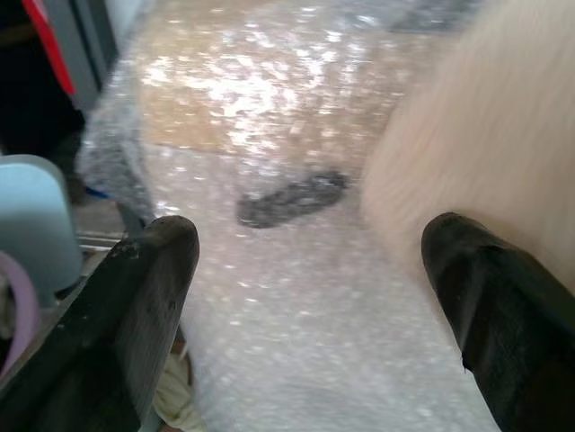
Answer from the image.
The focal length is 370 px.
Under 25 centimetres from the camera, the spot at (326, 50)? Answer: Yes
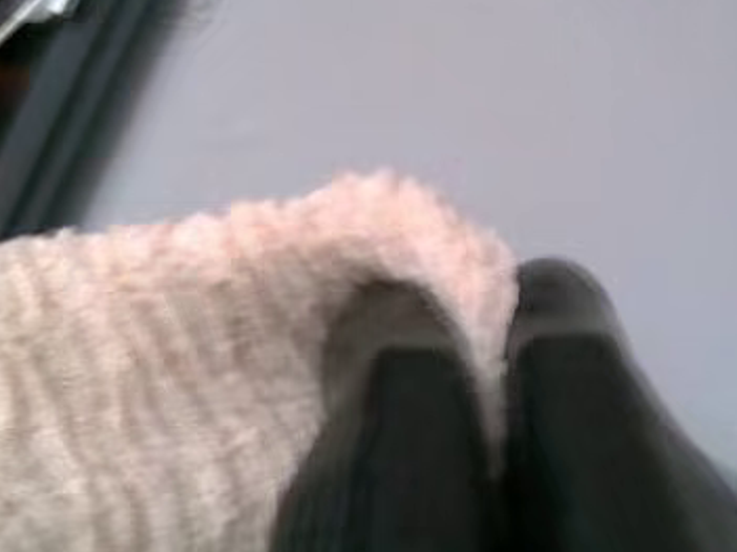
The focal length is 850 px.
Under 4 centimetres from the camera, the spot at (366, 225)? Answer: No
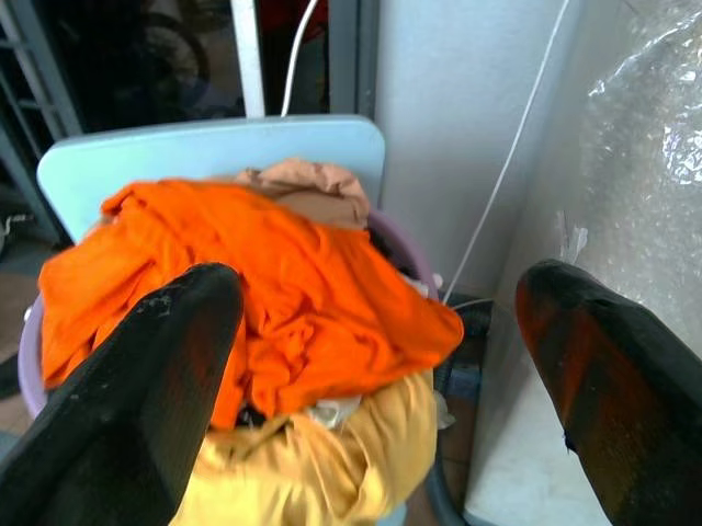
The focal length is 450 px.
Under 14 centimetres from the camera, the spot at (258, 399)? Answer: No
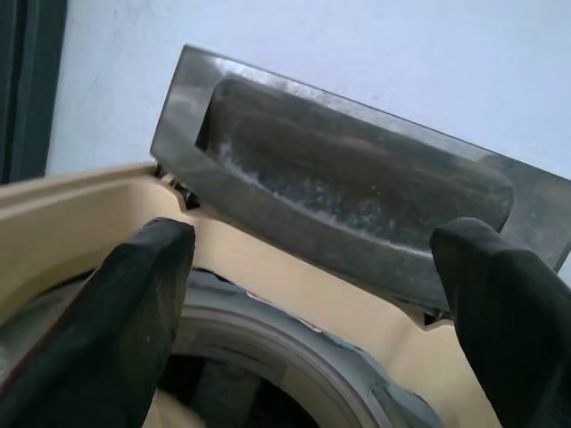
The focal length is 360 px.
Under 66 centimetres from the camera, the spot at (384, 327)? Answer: Yes
